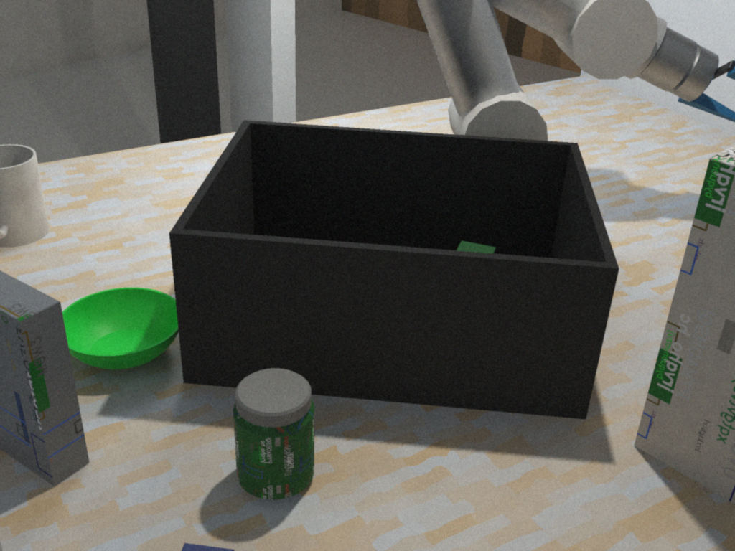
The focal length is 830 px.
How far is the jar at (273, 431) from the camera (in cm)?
69.5
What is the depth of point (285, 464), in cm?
67.5
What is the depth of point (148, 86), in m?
3.80
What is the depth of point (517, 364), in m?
0.78
